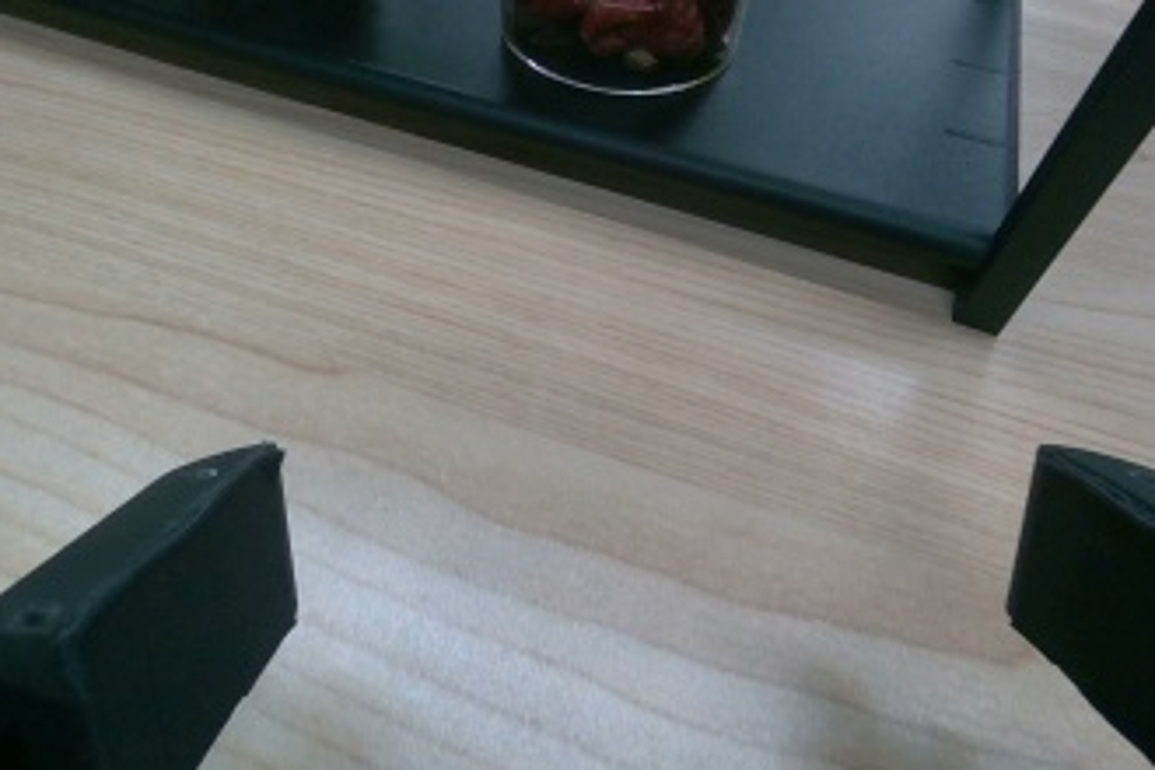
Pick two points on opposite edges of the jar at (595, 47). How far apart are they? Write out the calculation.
Real size ~ 5.8 cm
Endpoints: (509, 47), (733, 47)
Apparent size = 733 - 509 = 224 px
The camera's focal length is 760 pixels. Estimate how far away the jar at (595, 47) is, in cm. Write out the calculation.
Distance from the camera = focal length * real size / apparent size = 760 * 5.8 / 224 = 19.7 cm
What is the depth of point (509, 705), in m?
0.110
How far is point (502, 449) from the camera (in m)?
0.136
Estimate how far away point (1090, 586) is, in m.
0.078
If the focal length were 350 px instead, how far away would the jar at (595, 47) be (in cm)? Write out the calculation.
Distance from the camera = focal length * real size / apparent size = 350 * 5.8 / 224 = 9.1 cm
